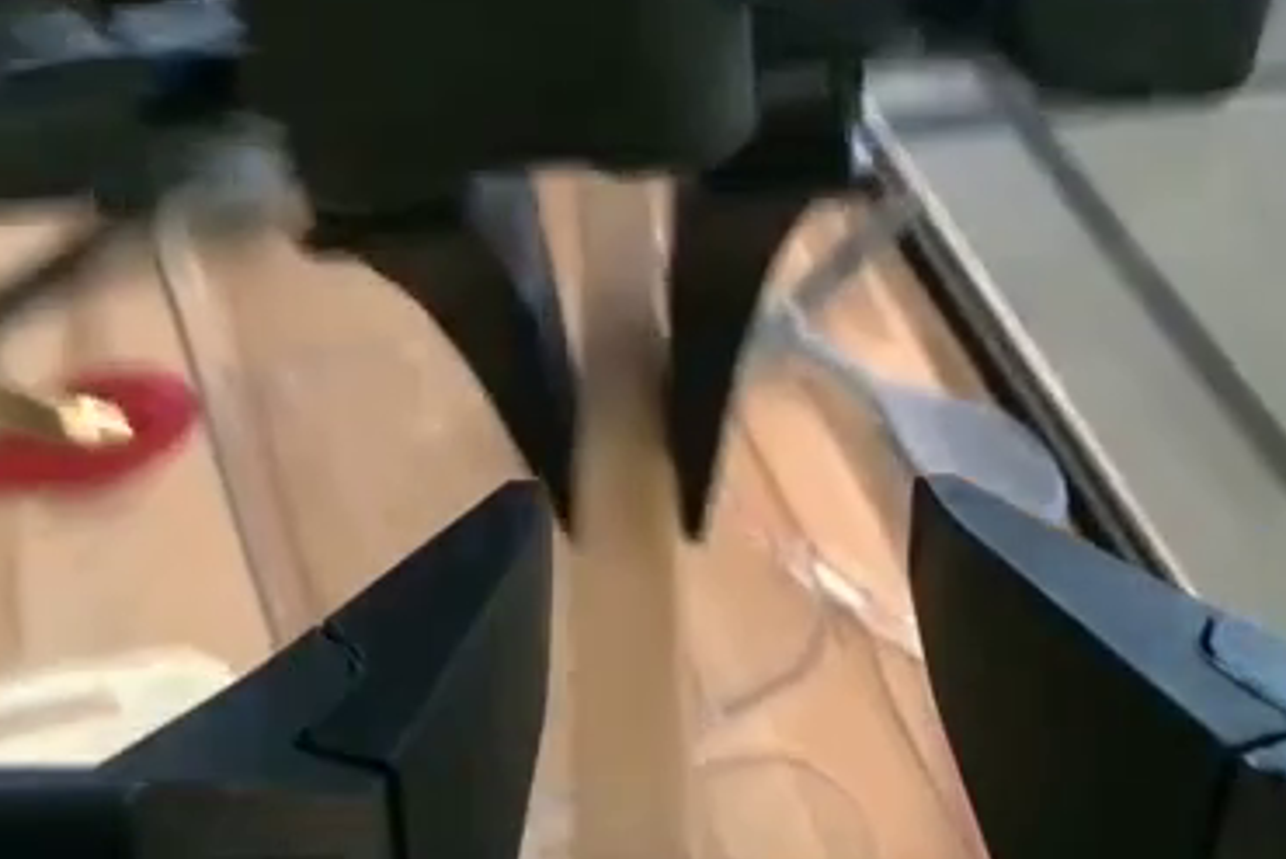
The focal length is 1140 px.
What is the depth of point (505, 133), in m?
0.111
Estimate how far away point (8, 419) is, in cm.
46.7
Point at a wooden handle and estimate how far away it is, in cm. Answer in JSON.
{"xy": [623, 537], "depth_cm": 19.0}
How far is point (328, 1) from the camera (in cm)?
10.5
